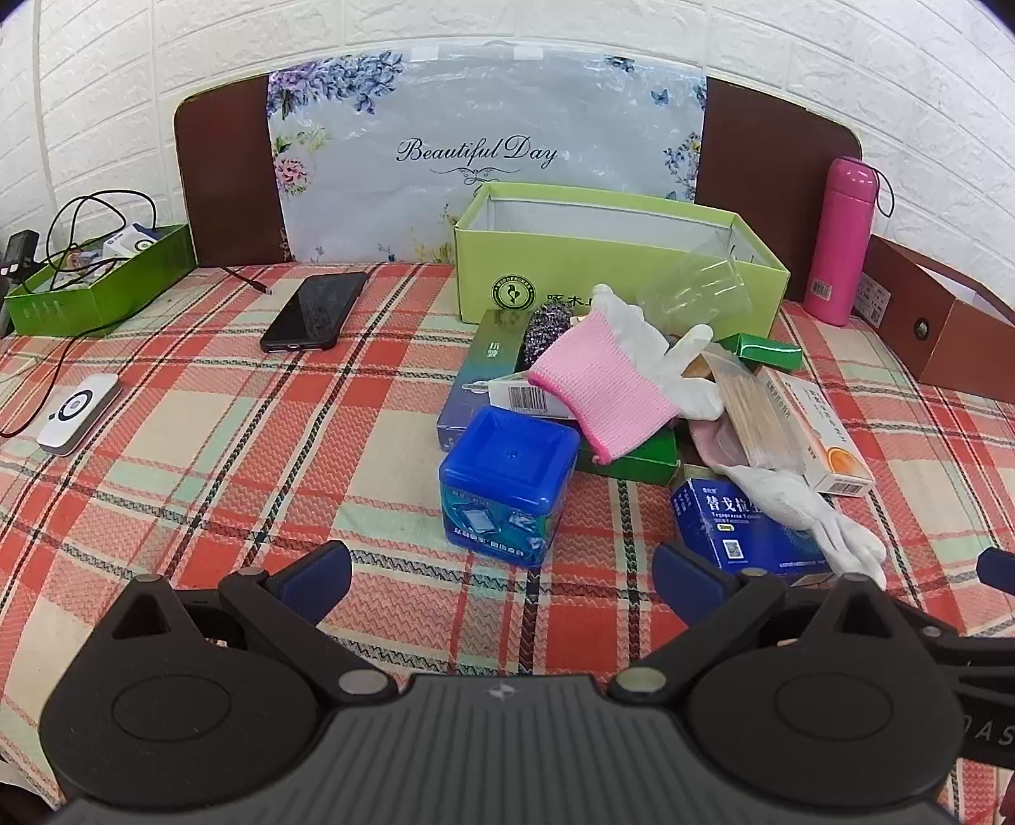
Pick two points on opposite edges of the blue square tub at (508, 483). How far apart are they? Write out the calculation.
Physical size ≈ 7.1 cm
Opposite edges: (481, 552), (523, 414)
Size in the image = √((523 − 481)² + (552 − 414)²) = 144 px
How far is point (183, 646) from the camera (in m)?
0.058
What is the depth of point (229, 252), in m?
0.533
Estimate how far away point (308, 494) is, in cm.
26.4
